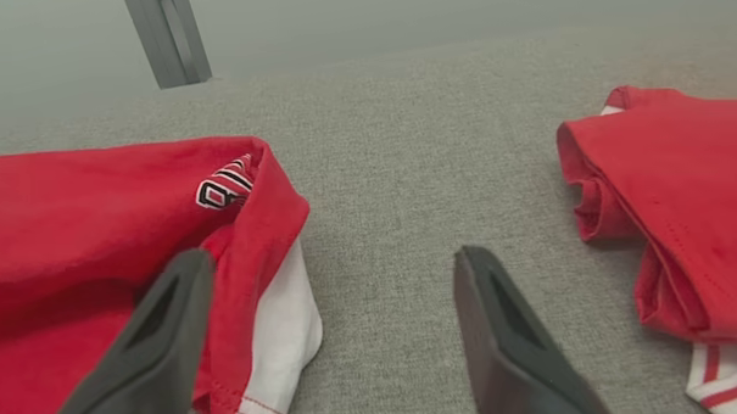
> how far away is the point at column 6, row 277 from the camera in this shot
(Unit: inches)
7.9
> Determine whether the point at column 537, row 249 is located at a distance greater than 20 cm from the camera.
yes
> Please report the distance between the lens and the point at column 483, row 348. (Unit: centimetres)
9.1
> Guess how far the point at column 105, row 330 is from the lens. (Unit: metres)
0.216
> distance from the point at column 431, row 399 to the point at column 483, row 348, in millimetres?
121
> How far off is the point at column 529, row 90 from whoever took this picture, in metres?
0.361
